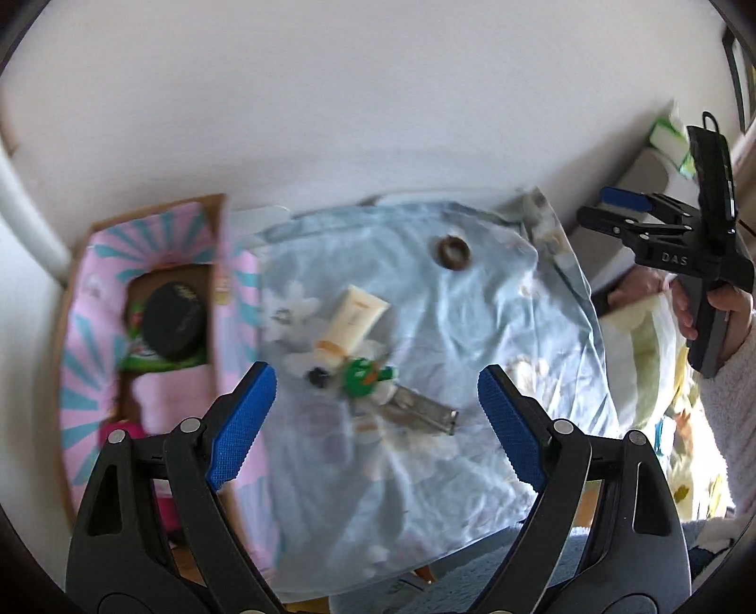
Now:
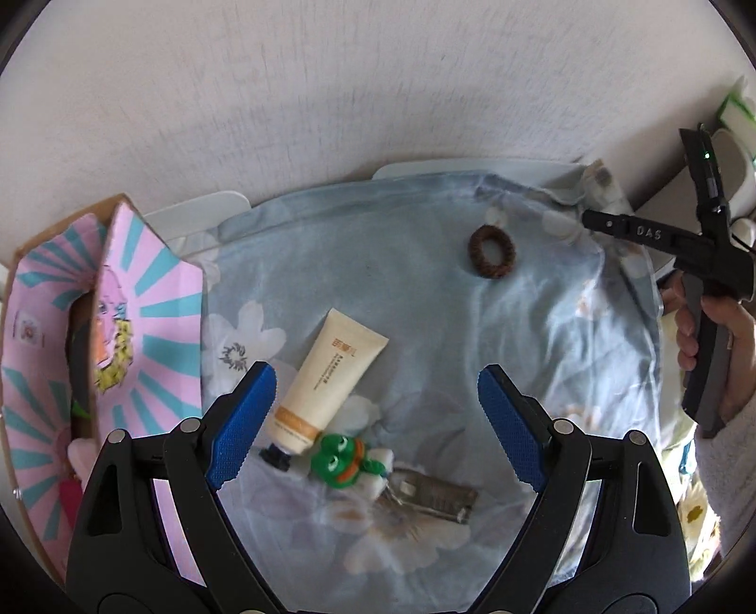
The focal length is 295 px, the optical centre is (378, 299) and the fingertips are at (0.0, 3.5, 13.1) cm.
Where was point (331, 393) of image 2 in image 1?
[355, 332]
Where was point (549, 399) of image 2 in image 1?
[502, 350]
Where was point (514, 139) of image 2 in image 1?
[469, 177]
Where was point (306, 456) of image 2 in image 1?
[338, 374]
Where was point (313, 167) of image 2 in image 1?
[337, 194]
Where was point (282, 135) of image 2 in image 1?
[323, 174]
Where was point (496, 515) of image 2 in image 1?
[476, 433]
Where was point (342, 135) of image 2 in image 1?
[360, 176]
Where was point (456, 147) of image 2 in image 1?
[430, 183]
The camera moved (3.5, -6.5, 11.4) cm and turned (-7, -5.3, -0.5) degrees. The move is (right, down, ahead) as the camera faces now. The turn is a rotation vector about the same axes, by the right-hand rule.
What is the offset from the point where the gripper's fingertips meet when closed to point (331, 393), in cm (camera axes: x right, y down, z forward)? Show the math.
Same point in image 1: (355, 332)
Lens distortion: small
With the camera's turn undone = (355, 332) rotated by (7, 5.3, 0.5) degrees = (382, 296)
Shift in y = 296 - 393 = -97 px
Pixels from centre = 296 - 299 = -3 px
Depth = (focal length · move down - pixels from centre · move ahead) / shift = (295 · (-6.5) - (-3) · 11.4) / (-97) = (-1917.5 - (-34.2)) / (-97) = -1883.3 / (-97) = 19.4 cm
Right of the camera ≈ -3.2 cm
Down from the camera ≈ 6.6 cm
Offset = (right, down, depth) - fingertips = (-3.2, 6.6, 19.4) - (0.0, 3.5, 13.1) = (-3.2, 3.1, 6.3) cm
If I closed now, would that point be between the fingertips? no
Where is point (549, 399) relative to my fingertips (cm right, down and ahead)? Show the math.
Same point in image 1: (502, 350)
Lens distortion: too large to triangulate
Estimated depth ≈ 21.7 cm
Right of the camera ≈ 15.1 cm
Down from the camera ≈ 8.9 cm
Offset = (right, down, depth) - fingertips = (15.1, 8.9, 21.7) - (0.0, 3.5, 13.1) = (15.1, 5.4, 8.6) cm
If I closed now, would that point be between the fingertips? no
